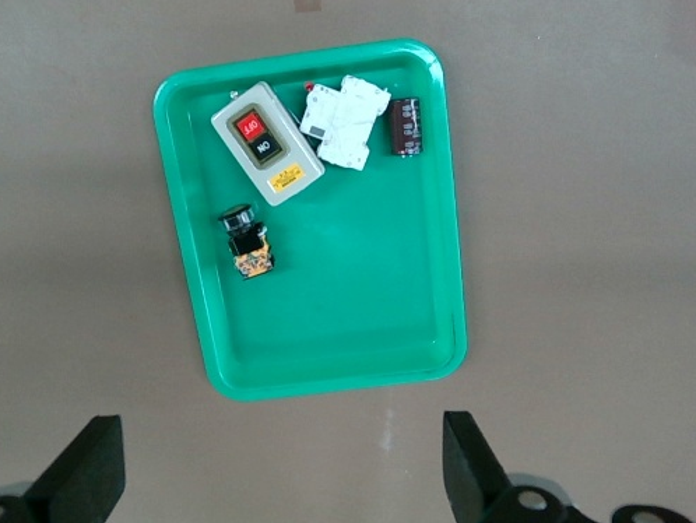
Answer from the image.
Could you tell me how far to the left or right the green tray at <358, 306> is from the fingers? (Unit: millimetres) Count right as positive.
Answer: 49
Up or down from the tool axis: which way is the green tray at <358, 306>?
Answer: down
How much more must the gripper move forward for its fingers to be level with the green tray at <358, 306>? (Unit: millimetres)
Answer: 388
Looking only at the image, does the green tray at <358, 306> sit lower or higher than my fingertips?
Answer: higher
